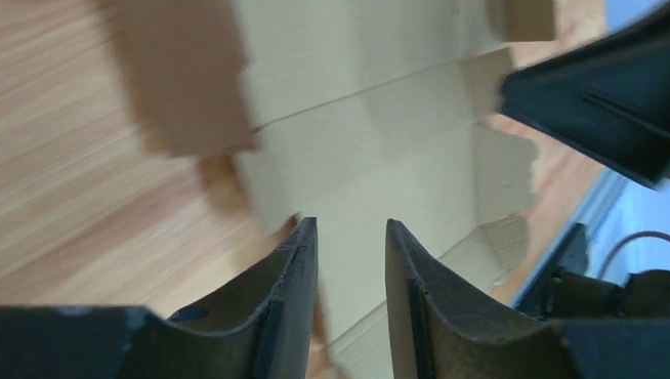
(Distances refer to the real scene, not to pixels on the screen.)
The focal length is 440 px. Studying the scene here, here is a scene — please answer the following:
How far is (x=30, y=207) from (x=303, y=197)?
4.84 inches

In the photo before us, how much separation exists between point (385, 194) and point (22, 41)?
0.659ft

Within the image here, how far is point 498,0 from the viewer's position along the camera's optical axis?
0.343 metres

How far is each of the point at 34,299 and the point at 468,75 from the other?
0.298 meters

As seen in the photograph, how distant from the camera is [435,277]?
0.095 metres

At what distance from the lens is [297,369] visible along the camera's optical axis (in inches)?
3.72

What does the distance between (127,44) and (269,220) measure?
0.104 m

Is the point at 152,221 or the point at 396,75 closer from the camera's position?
the point at 152,221

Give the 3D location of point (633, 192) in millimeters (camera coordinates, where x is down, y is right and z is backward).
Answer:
(4, 452, -647)

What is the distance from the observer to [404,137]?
11.51 inches

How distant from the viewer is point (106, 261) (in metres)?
0.182

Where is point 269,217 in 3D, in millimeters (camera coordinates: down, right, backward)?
(14, -33, -231)

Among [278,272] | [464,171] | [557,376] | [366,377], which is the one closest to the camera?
[557,376]

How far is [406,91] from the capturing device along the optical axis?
0.288 m

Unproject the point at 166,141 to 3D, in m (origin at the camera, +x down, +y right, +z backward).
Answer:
(-0.020, -0.072, -0.191)

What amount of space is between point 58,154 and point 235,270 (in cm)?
9.3

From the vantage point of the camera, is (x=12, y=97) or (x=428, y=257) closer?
(x=428, y=257)

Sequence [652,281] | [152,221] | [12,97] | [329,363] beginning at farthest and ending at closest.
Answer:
[652,281], [329,363], [152,221], [12,97]

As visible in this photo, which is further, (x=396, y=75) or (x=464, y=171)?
(x=464, y=171)

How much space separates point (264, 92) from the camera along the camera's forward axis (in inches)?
8.64

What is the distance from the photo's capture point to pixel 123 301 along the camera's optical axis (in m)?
0.190

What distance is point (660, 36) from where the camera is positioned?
0.584 ft

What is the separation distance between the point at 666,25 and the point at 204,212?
0.232 metres
